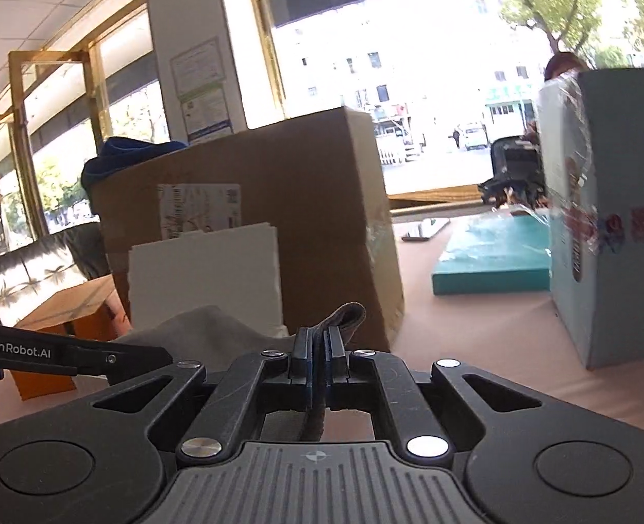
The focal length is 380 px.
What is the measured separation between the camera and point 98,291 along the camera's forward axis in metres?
0.607

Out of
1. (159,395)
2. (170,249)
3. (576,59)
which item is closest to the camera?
(159,395)

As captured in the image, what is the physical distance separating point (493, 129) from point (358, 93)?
1275mm

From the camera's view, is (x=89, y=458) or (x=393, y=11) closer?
(x=89, y=458)

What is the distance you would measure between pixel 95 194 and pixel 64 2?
282.8 centimetres

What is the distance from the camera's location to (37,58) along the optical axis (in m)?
2.070

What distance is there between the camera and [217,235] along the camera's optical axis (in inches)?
15.52

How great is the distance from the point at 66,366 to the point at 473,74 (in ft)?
11.678

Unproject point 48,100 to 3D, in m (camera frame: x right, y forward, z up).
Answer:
(-2.841, 2.977, 1.642)

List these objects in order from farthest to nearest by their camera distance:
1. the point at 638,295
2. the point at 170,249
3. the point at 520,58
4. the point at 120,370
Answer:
the point at 520,58, the point at 170,249, the point at 638,295, the point at 120,370

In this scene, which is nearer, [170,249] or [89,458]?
[89,458]

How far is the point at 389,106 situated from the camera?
3.226m

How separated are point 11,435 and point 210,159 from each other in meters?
0.418

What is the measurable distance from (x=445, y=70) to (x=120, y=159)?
10.561ft

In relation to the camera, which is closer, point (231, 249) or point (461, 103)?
point (231, 249)

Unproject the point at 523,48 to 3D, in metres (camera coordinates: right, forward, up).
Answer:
(1.803, 2.682, 1.857)

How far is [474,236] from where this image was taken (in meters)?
0.699

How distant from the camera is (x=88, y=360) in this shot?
0.141m

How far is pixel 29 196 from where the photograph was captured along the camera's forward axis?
2201mm

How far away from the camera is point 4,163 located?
3.059 m

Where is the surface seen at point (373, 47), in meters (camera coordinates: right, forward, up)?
(0.478, 3.062, 1.926)

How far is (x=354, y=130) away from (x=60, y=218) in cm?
386.1

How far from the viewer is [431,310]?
1.753 feet
